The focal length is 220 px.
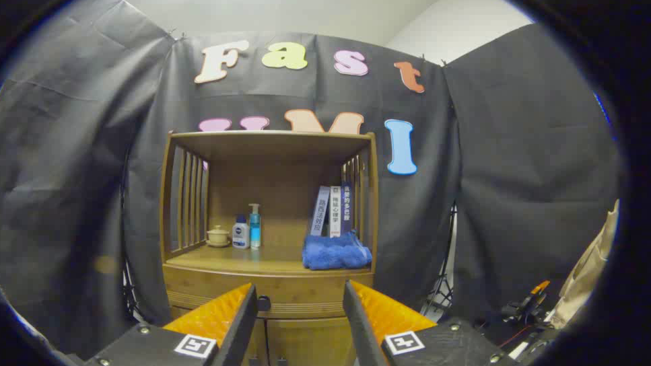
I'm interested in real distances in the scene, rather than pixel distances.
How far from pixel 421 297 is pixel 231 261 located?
1092mm

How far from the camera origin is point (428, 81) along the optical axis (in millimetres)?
1161

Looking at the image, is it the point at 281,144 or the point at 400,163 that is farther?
the point at 400,163

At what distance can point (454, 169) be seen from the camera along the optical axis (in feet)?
3.560

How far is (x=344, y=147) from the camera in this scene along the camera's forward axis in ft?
2.182

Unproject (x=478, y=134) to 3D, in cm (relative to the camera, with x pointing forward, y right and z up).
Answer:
(99.0, 86.3, 33.2)

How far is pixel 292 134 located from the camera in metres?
0.553

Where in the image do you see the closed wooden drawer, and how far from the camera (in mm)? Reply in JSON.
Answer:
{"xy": [274, 293], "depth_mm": 449}

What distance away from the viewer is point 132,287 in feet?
2.013

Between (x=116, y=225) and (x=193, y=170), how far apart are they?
1.608ft

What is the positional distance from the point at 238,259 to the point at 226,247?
0.187 m

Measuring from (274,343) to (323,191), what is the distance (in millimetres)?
556

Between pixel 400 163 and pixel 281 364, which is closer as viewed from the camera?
pixel 281 364

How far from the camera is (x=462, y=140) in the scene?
3.610 ft

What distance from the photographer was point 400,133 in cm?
102.7

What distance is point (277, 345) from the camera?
1.387ft

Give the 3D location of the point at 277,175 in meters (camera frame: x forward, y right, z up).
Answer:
(0.871, -0.190, 0.037)

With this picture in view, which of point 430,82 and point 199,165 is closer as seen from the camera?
point 199,165
